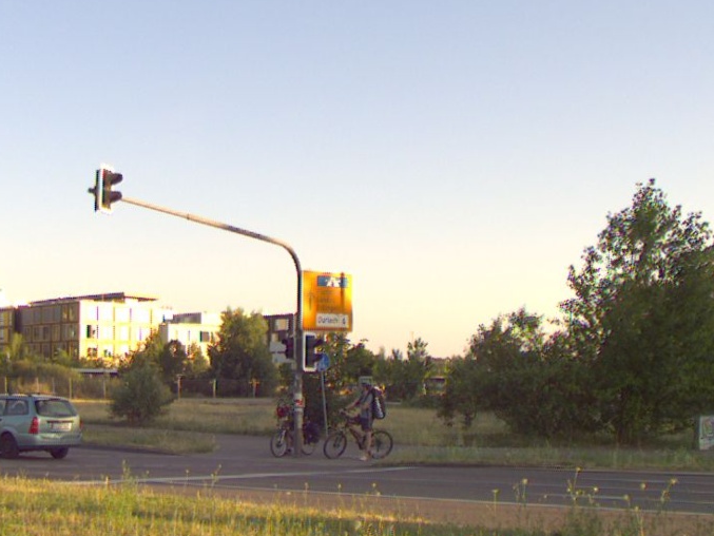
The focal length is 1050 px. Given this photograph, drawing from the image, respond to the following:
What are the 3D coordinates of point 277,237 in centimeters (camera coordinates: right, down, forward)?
(-202, -74, 2662)

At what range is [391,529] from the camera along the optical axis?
9139 millimetres

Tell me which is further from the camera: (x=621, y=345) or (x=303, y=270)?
(x=621, y=345)

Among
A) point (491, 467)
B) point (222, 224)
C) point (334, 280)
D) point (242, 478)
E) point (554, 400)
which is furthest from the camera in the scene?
point (554, 400)

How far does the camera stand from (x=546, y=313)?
34052mm

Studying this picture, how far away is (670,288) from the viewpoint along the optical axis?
1332 inches

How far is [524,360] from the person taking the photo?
33483 mm

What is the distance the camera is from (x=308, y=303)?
2704cm

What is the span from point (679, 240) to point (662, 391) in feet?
14.2

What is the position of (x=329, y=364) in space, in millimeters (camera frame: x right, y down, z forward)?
(-895, 2878, 32975)

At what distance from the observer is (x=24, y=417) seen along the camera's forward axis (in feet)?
73.6

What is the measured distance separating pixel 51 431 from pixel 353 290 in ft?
29.9

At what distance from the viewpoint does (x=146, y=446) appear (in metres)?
28.1

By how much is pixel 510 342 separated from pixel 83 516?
2511cm

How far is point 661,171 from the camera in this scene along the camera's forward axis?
34.4 m

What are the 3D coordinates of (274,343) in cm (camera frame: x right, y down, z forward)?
(-218, 189, 2788)

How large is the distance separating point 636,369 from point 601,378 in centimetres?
114

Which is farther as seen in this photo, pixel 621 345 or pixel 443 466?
pixel 621 345

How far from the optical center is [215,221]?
2497 cm

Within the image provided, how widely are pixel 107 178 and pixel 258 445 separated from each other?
33.8ft

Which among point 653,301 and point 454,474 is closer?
point 454,474

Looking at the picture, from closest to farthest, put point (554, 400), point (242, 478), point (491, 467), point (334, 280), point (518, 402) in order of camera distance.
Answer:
point (242, 478) → point (491, 467) → point (334, 280) → point (518, 402) → point (554, 400)

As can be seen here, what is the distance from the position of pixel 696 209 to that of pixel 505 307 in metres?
5.87
